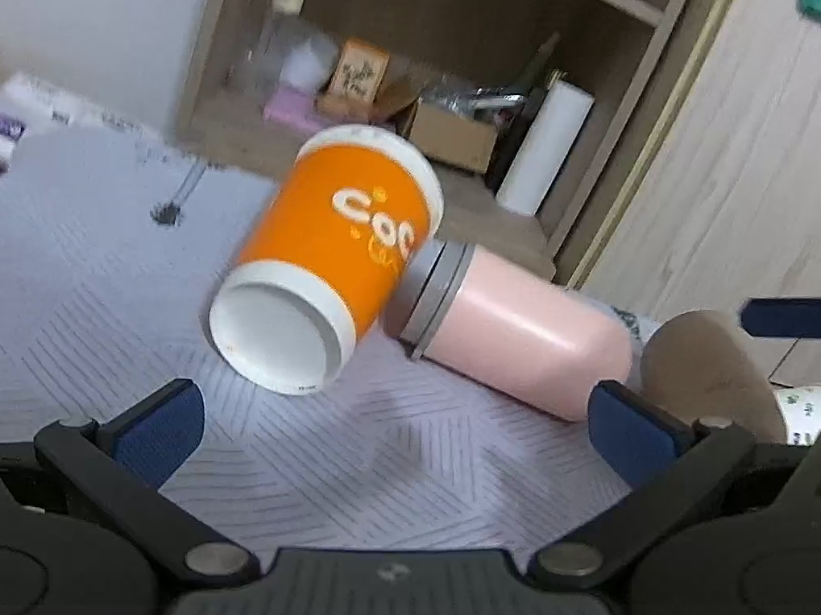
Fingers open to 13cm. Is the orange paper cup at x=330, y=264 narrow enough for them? Yes.
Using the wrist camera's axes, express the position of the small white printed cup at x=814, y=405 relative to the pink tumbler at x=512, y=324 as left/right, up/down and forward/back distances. Right by 22.0cm, down by 6.7cm, forward by 2.6cm.
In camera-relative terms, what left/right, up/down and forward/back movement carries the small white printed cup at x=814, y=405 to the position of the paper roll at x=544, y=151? Left by 8.0cm, up by 22.6cm, forward by 44.0cm.
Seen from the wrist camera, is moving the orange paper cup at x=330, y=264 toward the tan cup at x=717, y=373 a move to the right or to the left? Right.
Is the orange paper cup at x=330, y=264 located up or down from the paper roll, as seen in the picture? Down.
